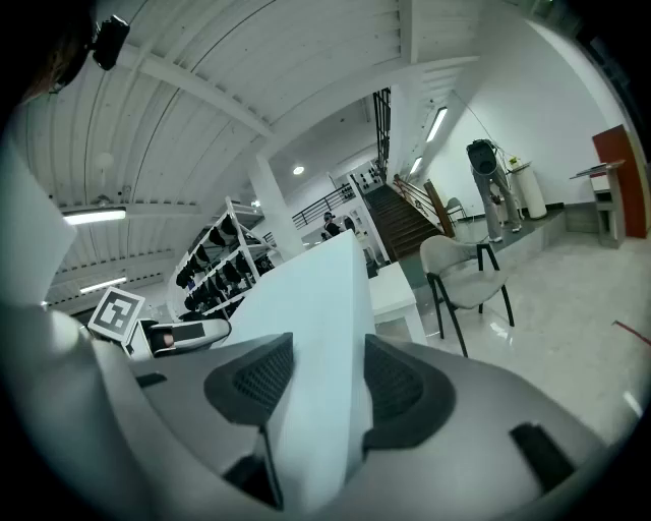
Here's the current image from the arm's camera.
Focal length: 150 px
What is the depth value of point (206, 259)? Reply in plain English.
The picture puts point (206, 259) at a depth of 5.6 ft.
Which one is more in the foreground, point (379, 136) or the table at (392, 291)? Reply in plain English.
Of the two, point (379, 136) and the table at (392, 291), the one nearest the camera is the table at (392, 291).
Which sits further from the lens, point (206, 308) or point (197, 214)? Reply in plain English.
Of the two, point (197, 214) and point (206, 308), the farther is point (197, 214).
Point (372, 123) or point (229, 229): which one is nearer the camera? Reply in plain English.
Out of point (372, 123) and point (229, 229), closest to the camera is point (229, 229).
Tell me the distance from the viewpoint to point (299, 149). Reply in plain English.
Point (299, 149) appears at a camera distance of 19.5 ft.
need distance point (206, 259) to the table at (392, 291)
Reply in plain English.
Taking depth into account, point (206, 259) and the table at (392, 291) are 7.1 ft apart.
